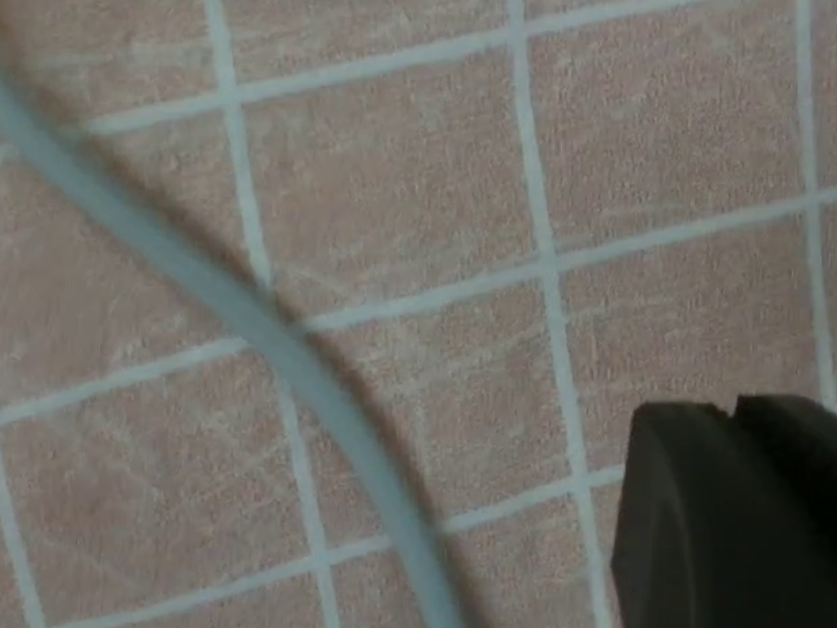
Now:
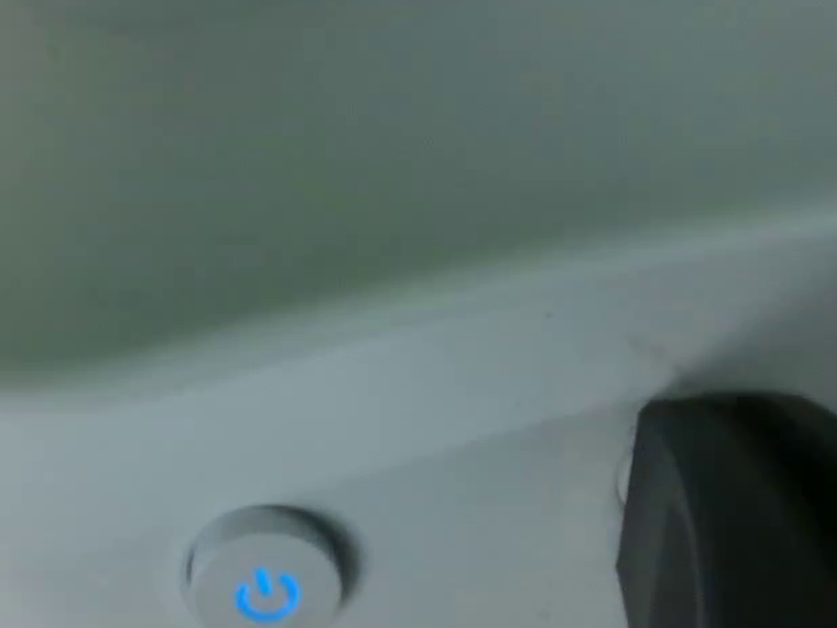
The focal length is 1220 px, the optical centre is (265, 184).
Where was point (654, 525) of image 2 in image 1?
on the gripper
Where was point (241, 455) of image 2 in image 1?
out of view
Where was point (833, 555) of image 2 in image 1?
on the gripper
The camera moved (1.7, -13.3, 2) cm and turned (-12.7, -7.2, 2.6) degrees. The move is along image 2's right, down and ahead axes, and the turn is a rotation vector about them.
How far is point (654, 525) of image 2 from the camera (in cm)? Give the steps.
Match in image 1: it moves with the camera, so can't triangulate
Depth by eye ≈ 10.8 cm
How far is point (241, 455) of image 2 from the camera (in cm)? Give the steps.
Match in image 1: out of view, so can't triangulate
Depth by eye ≈ 12.4 cm
